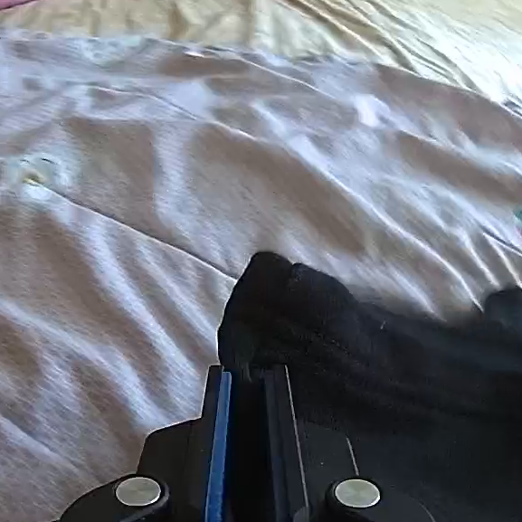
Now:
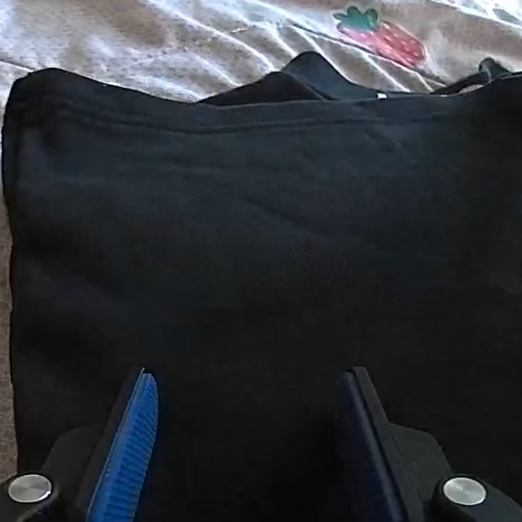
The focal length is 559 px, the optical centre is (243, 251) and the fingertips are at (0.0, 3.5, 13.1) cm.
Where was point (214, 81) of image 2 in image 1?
[419, 314]
